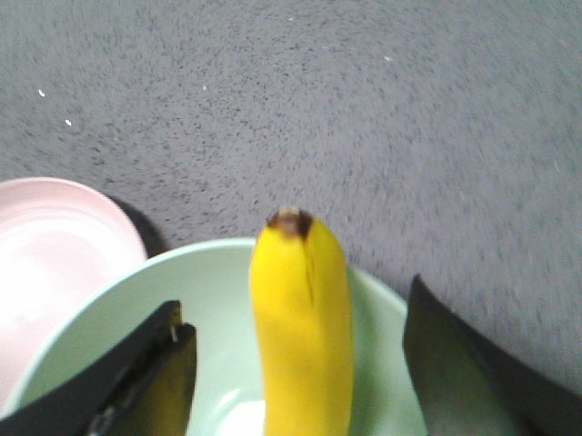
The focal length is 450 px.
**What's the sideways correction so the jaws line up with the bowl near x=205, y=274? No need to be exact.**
Roughly 0.04 m to the left for the bowl near x=205, y=274.

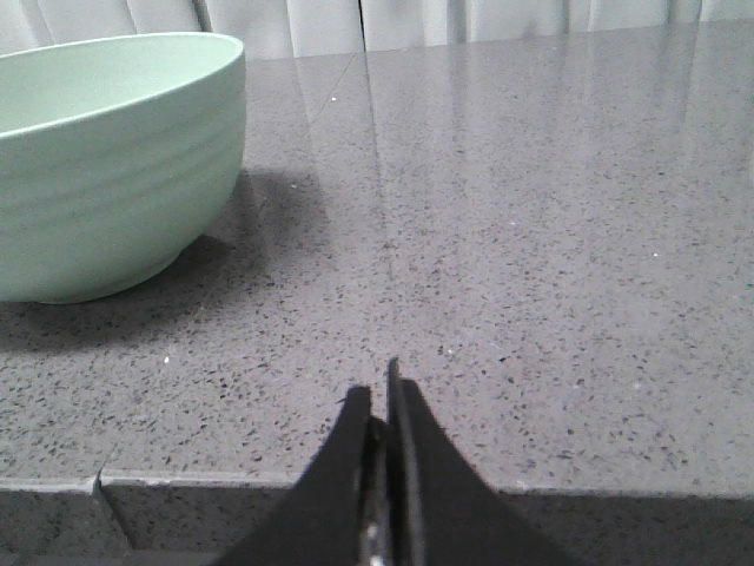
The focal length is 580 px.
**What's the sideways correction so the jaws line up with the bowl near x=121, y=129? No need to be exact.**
Roughly 0.09 m to the left for the bowl near x=121, y=129.

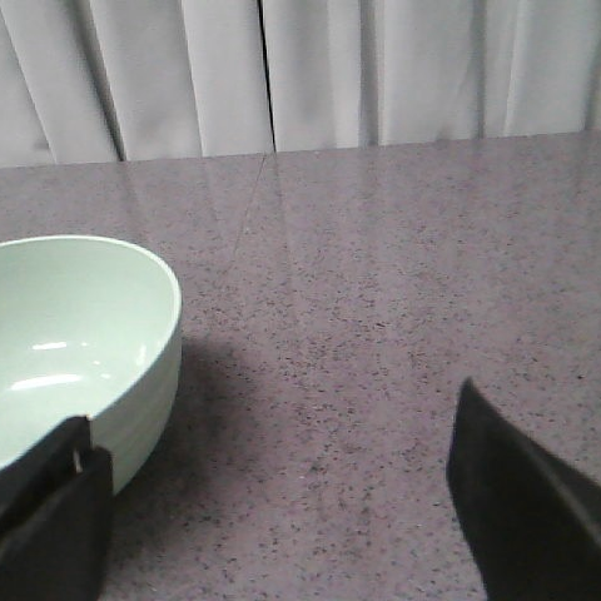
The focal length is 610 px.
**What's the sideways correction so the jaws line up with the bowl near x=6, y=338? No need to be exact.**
Roughly 0.17 m to the left for the bowl near x=6, y=338.

